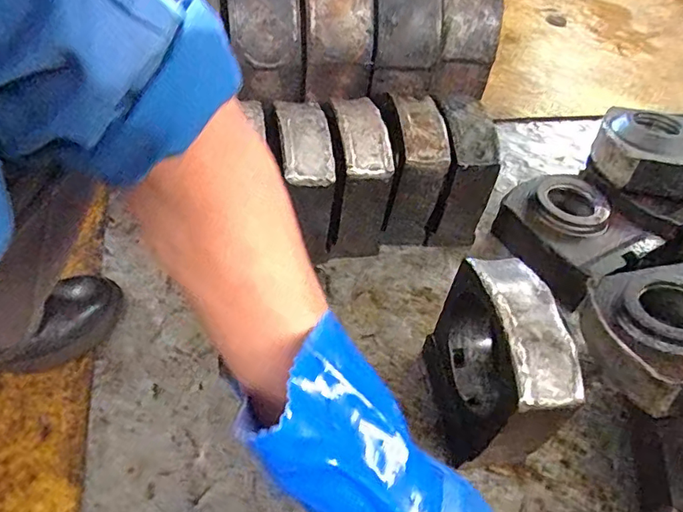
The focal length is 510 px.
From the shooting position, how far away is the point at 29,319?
0.513 metres

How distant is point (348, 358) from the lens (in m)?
0.304

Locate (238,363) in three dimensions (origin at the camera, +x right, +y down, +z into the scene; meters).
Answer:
(-0.062, 0.064, 0.311)

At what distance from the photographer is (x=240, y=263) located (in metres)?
0.298

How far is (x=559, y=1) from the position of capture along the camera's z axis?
1.315 m

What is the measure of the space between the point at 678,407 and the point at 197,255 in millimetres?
541

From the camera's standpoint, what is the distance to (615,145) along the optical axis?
2.489 ft

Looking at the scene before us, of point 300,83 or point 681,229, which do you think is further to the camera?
point 681,229

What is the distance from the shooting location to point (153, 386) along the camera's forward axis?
22.61 inches

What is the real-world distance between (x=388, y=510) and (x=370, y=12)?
0.587m

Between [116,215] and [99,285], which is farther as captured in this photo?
[116,215]

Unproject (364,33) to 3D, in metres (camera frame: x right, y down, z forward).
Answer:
(0.030, -0.295, 0.664)

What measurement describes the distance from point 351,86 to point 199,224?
470mm

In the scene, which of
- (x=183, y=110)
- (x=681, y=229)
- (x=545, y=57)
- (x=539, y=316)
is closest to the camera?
(x=183, y=110)

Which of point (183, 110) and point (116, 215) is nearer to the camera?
point (183, 110)

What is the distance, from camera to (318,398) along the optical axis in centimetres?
27.0

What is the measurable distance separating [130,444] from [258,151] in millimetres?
380

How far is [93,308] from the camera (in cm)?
57.5

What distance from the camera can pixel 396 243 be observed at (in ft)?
2.411

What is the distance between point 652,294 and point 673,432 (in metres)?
0.152

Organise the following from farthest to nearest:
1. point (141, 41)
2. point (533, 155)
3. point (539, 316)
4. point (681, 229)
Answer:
point (533, 155) → point (681, 229) → point (539, 316) → point (141, 41)

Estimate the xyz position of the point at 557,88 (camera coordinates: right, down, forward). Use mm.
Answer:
(459, -357, 1077)

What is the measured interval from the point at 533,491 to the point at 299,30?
60.4 cm
